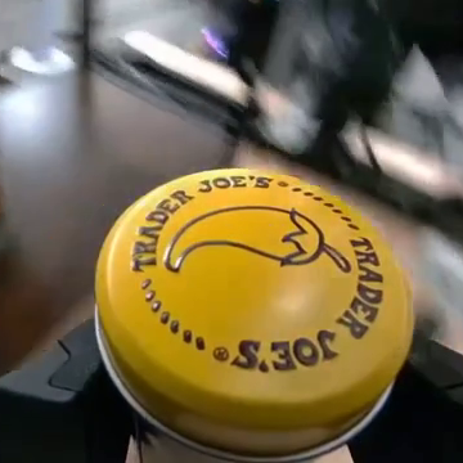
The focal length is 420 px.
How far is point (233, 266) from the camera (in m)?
0.064
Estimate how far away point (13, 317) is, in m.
0.222
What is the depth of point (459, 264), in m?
0.429
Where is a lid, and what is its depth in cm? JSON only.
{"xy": [254, 309], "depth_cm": 5.9}
